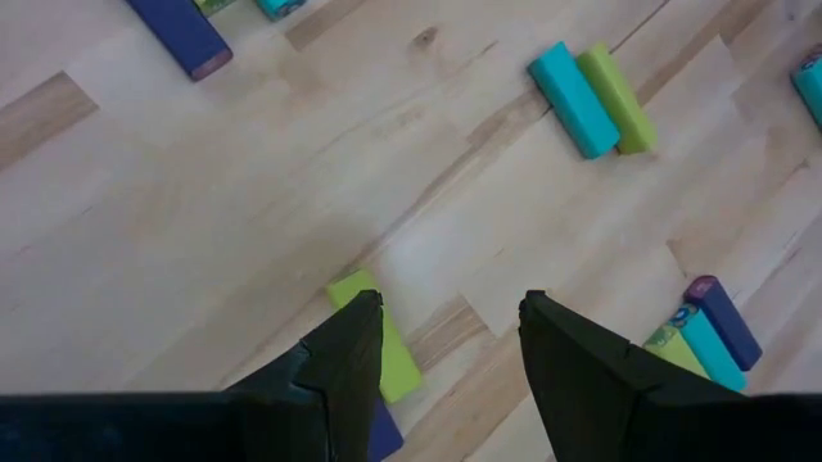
[request] If a robot told to pick up whichever of the purple block at (387, 442) or the yellow-green block at (595, 62) is on the right grabbed the wrong one, which did it grab?
[reply] the purple block
[request] If the photo were rotated 90 degrees clockwise, which would be further left: the purple block at (387, 442) or the yellow-green block at (595, 62)?
[reply] the purple block
[request] If this shot were printed on clear film and looked at from the back, would the yellow-green block at (595, 62) appear on the left or right of the purple block at (387, 442)?
[reply] left
[request] If y grows downward from the top of the photo, does the yellow-green block at (595, 62) have a smaller y than the cyan block at (689, 320)?
[reply] yes
[request] Is the cyan block at (689, 320) farther from the left or right edge of the photo?
[reply] left
